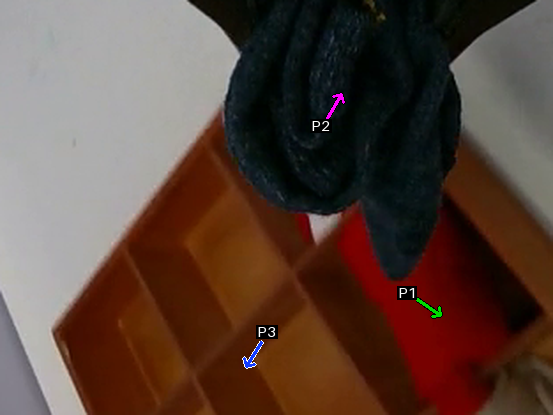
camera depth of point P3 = 37.7 cm
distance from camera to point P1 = 26.2 cm
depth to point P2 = 10.7 cm
